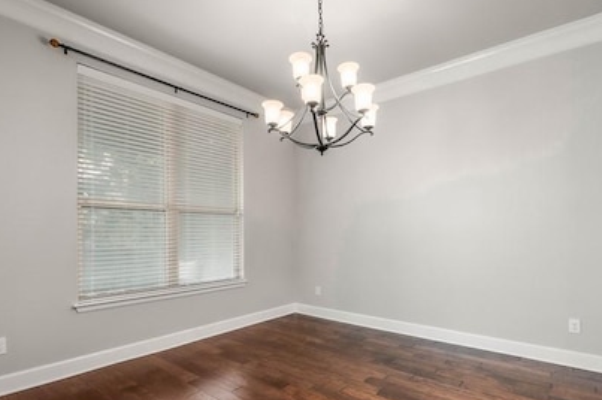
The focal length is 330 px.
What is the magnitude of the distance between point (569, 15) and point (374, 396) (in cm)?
323

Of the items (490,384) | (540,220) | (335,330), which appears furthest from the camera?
(335,330)

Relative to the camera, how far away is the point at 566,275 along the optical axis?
2.65m

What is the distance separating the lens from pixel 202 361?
2.77m

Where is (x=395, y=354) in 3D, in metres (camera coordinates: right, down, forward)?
(0.87, 1.43, 2.87)

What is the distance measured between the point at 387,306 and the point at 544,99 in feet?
8.14

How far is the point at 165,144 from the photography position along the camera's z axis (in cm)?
334

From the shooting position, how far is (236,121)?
4005mm

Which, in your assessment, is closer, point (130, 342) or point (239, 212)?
point (130, 342)

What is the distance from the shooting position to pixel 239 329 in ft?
12.2

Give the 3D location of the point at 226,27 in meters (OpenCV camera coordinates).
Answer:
(-0.60, -1.37, 2.94)

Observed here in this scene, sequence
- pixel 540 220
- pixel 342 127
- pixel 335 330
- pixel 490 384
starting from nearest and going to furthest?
pixel 490 384, pixel 540 220, pixel 335 330, pixel 342 127

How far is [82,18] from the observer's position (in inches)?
113

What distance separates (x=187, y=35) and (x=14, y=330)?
2619 mm

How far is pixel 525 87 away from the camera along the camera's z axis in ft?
9.88

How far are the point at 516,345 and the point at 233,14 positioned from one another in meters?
3.67

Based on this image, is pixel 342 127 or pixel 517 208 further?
pixel 342 127

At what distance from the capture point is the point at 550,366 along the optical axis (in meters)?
2.55

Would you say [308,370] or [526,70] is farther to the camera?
[526,70]

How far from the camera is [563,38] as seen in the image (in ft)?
9.34

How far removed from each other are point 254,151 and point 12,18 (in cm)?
226

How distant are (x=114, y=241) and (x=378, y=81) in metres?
3.11

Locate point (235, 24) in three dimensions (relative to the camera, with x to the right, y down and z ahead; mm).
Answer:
(-517, -1381, 2898)
